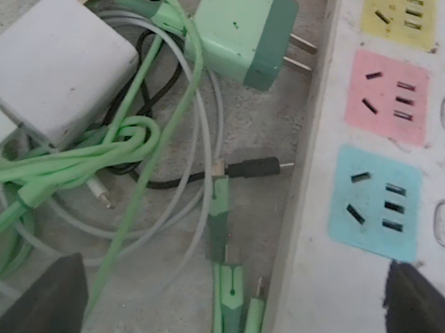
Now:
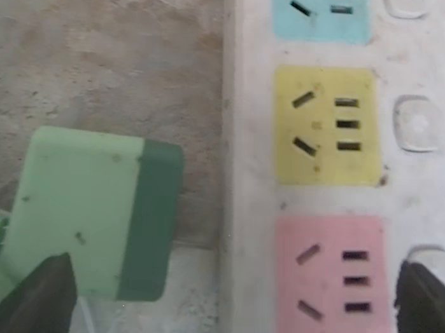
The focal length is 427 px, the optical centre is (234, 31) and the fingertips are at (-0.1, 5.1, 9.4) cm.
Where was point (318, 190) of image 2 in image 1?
[387, 42]
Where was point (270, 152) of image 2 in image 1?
[359, 12]
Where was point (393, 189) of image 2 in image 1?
[440, 57]
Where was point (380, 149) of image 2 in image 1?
[434, 32]
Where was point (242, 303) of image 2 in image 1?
[327, 87]
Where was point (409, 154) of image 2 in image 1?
out of view
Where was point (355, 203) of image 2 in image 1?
[411, 57]
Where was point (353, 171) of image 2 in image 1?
[412, 39]
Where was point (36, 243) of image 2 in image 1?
[210, 21]
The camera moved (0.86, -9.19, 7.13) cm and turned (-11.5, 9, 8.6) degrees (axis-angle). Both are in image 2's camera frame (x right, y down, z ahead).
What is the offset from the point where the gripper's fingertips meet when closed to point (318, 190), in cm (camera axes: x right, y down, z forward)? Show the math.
Same point in image 1: (387, 42)
Lens distortion: small
Without the rotation = (387, 42) rotated by (11.5, -9, -8.6) degrees = (311, -61)
Disparity in y = -61 − 190 = -251 px
Pixels from centre = -61 − 31 = -92 px
Depth = (focal length × move down − pixels from centre × move ahead) ÷ disparity = (427 × (-9.19) − (-92) × 7.13) ÷ (-251) = (-3924.13 − (-655.96)) ÷ (-251) = -3268.17 ÷ (-251) = 13.0 cm
Right of the camera ≈ 2.6 cm
Down from the camera ≈ 4.5 cm
Offset = (right, down, depth) − fingertips = (2.6, 4.5, 13.0) − (-0.1, 5.1, 9.4) = (2.7, -0.6, 3.6) cm
Would the fingertips close on that exact spot? no
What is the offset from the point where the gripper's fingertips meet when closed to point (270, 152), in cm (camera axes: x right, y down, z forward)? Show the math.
Same point in image 1: (359, 12)
Lens distortion: small
Without the rotation = (359, 12) rotated by (11.5, -9, -8.6) degrees = (281, -87)
Disparity in y = -87 − 152 = -239 px
Pixels from centre = -87 − 31 = -118 px
Depth = (focal length × move down − pixels from centre × move ahead) ÷ disparity = (427 × (-9.19) − (-118) × 7.13) ÷ (-239) = (-3924.13 − (-841.34)) ÷ (-239) = -3082.79 ÷ (-239) = 12.9 cm
Right of the camera ≈ 1.1 cm
Down from the camera ≈ 3.4 cm
Offset = (right, down, depth) − fingertips = (1.1, 3.4, 12.9) − (-0.1, 5.1, 9.4) = (1.2, -1.7, 3.5) cm
Would the fingertips close on that exact spot? no
